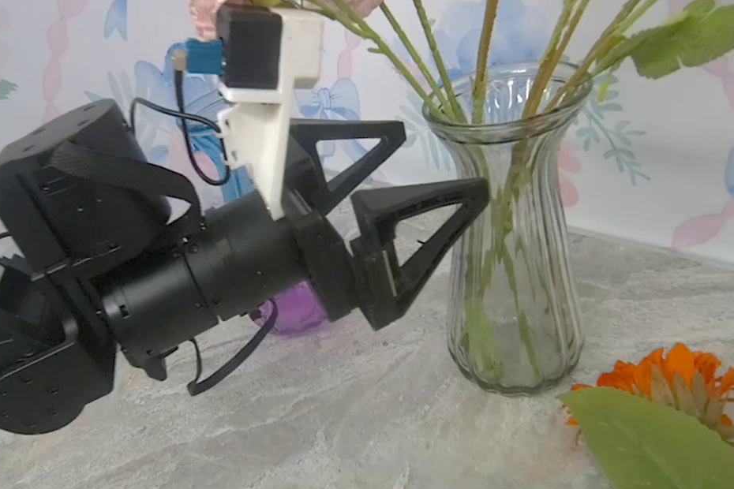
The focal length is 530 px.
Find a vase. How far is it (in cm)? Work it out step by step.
Position in the image: (513, 314)
Opposite edges: (498, 392), (507, 65)
Size in pixels = sqrt((507 - 498)^2 + (392 - 65)^2) = 327 px
Real size: about 22.5 cm
Depth = focal length * real size / size in pixels = 530 * 22.5 / 327 = 36.5 cm
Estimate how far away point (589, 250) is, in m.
0.533
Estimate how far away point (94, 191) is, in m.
0.243
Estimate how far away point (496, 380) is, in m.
0.416
